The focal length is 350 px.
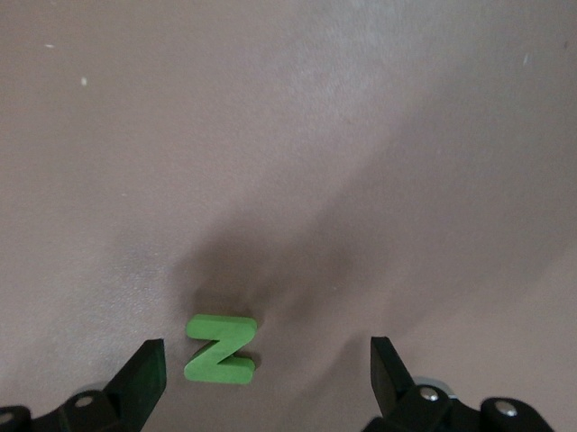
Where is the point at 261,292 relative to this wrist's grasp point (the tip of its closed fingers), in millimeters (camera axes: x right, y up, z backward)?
(-3, 24, -1)

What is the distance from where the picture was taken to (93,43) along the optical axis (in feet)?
0.501

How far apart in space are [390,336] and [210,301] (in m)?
0.088

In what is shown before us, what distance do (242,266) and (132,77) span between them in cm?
9.8

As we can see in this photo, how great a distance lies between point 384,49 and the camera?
0.152m

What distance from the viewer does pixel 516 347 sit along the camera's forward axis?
6.57 inches

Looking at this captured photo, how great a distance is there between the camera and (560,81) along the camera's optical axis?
0.503ft

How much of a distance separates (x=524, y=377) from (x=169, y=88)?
0.709 ft

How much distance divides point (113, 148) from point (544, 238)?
0.667 feet

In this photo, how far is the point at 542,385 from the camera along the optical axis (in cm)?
16.9

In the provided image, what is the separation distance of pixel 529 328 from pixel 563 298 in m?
0.021

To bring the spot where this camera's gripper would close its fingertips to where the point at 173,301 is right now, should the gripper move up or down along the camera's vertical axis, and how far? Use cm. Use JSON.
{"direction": "up", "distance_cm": 1.9}

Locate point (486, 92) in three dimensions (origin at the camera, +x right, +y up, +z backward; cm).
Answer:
(8.7, 5.6, -15.4)

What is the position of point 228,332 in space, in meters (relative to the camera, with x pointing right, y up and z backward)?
(-0.028, -0.053, -0.159)

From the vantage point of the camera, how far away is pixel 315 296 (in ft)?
0.540

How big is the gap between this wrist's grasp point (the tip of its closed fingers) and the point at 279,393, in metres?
0.028

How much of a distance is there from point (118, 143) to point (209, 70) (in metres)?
0.053

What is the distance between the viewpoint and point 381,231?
0.161 m

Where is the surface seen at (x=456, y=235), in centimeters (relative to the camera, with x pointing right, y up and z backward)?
(7.7, -0.8, -16.1)

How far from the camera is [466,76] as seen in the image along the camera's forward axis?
153mm

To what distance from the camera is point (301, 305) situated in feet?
0.542

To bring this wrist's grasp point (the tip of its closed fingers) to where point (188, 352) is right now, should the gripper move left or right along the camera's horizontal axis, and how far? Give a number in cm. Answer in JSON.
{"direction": "left", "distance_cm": 3.8}
